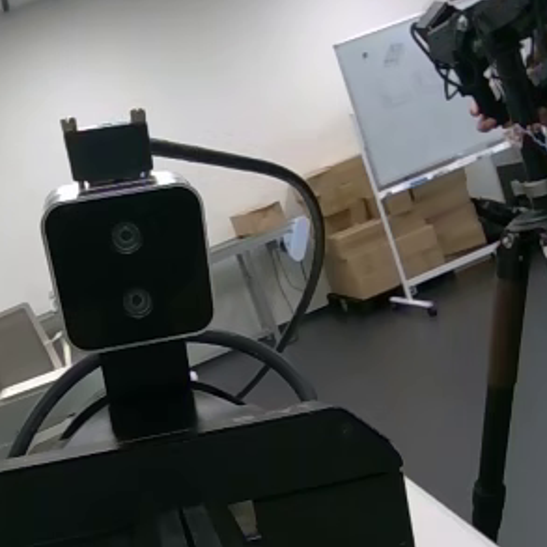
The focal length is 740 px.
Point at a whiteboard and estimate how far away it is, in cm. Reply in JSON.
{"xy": [404, 112], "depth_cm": 429.6}
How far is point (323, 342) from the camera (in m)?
4.546
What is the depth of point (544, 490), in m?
2.241
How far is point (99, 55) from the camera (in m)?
4.632
